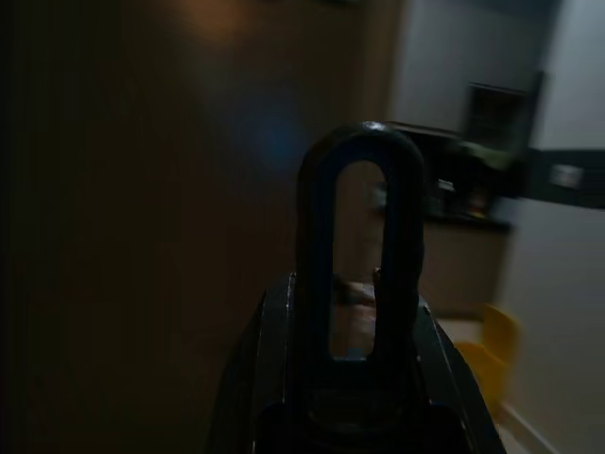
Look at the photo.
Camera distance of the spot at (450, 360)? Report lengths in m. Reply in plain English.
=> Estimated at 0.076m.
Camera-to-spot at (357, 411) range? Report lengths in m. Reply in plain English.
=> I'd say 0.076m.
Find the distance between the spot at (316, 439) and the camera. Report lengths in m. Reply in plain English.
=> Around 0.069m.
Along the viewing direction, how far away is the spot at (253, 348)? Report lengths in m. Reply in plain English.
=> 0.075m from the camera.
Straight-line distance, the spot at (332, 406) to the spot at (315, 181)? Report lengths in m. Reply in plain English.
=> roughly 0.045m
